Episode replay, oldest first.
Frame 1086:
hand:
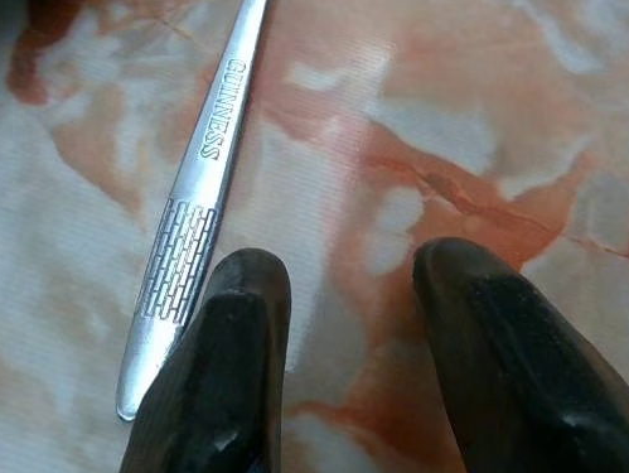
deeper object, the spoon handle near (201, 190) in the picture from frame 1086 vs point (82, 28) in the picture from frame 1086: point (82, 28) in the picture from frame 1086
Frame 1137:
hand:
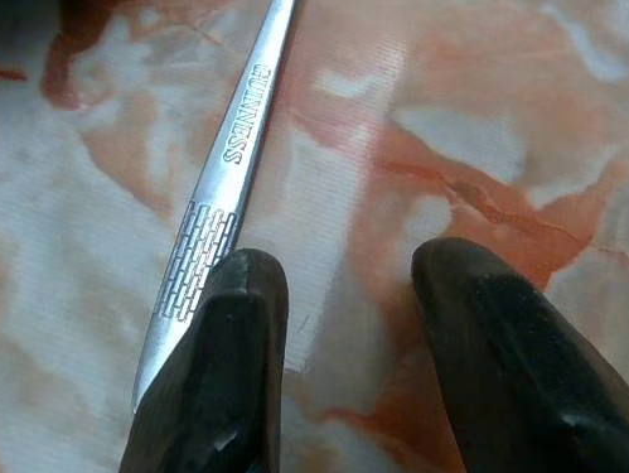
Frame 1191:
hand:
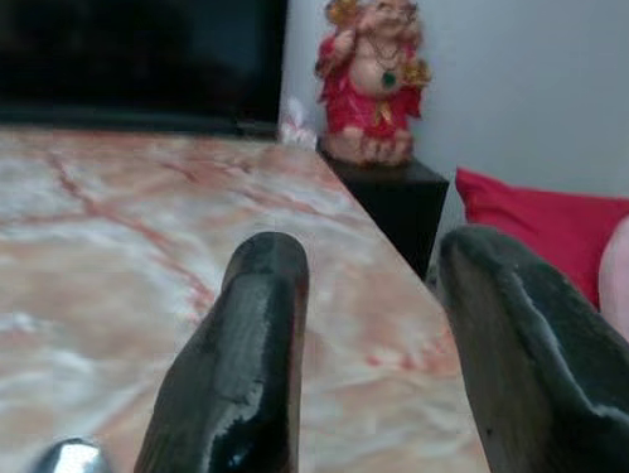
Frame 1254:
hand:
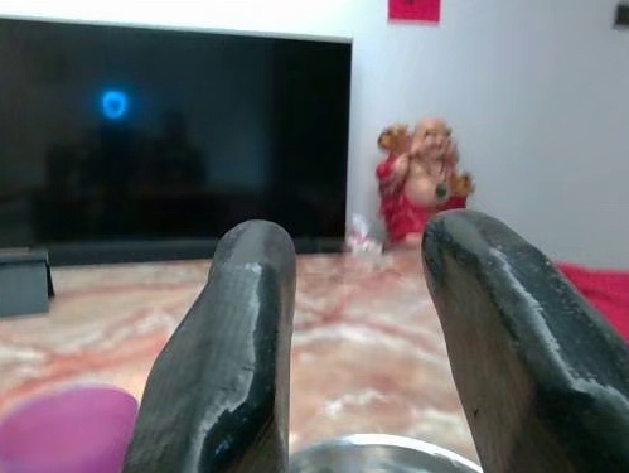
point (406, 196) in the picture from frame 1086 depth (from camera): 13 cm
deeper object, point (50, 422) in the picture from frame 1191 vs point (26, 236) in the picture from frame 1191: point (26, 236) in the picture from frame 1191
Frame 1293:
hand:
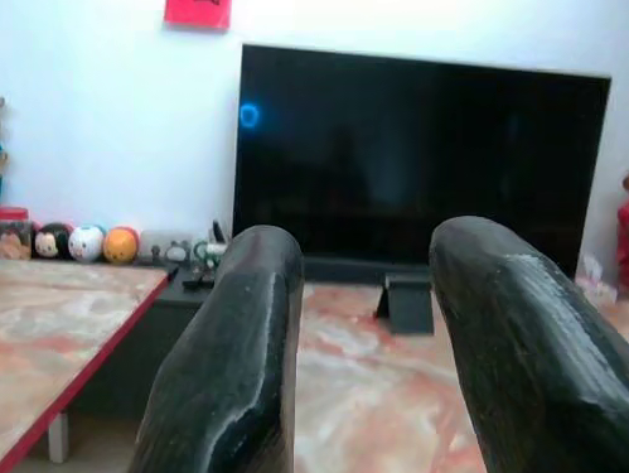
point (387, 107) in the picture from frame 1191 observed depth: 140 cm
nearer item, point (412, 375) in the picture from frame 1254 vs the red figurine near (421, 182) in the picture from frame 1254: point (412, 375) in the picture from frame 1254
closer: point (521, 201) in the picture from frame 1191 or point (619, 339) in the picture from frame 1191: point (619, 339) in the picture from frame 1191
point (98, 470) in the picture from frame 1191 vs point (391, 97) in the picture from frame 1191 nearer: point (98, 470) in the picture from frame 1191
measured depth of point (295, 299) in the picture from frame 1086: 11 cm
